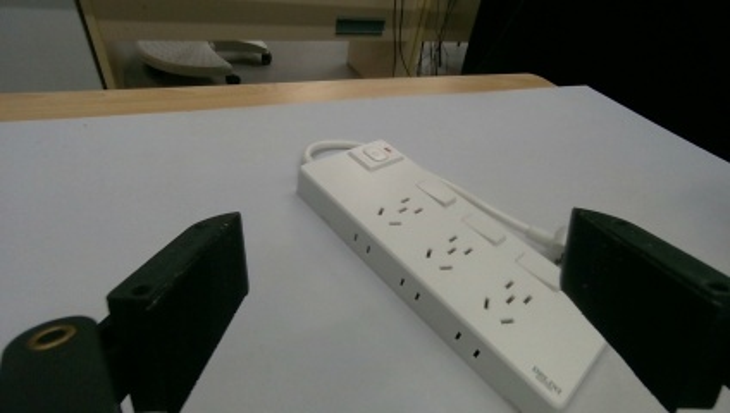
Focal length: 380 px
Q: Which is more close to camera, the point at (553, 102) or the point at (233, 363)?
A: the point at (233, 363)
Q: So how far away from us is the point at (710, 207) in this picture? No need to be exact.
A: 375 millimetres
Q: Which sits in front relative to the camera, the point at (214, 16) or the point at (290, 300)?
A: the point at (290, 300)
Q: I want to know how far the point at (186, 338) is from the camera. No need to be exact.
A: 70 millimetres
